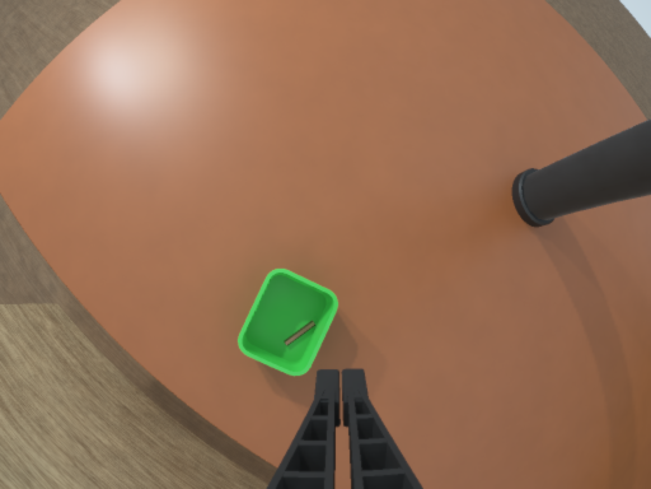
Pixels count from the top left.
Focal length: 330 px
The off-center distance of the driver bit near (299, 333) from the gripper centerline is 0.04 m to the left.
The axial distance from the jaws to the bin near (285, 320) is 0.23 m.
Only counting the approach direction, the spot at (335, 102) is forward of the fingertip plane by 0.32 m.
